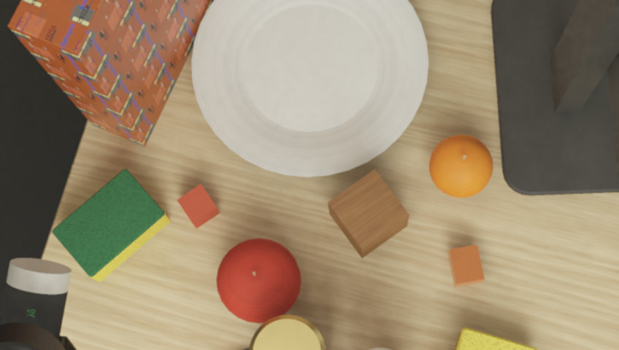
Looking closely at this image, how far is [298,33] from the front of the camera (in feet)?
3.658

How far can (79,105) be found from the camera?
103.1 cm

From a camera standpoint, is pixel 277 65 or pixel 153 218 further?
pixel 277 65

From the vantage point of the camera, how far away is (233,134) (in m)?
1.079

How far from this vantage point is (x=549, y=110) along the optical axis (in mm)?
1077

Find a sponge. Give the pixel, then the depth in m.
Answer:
[111, 226], 1.041 m

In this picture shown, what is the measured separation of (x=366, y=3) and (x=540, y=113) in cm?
20.9

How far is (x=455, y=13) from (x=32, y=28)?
462 mm

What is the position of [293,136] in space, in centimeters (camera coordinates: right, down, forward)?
(-1.6, -3.8, 108.6)

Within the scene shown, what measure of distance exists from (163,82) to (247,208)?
149 millimetres

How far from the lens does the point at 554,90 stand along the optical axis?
1.072m

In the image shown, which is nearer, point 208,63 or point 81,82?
point 81,82

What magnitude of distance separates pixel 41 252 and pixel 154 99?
922 mm

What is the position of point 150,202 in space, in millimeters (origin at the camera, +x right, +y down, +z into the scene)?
(-153, 26, 1045)

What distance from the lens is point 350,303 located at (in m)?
1.051

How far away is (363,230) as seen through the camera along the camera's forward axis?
1012 millimetres

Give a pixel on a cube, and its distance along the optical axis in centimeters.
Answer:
[368, 214], 101.5 centimeters

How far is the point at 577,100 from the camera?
1041 millimetres
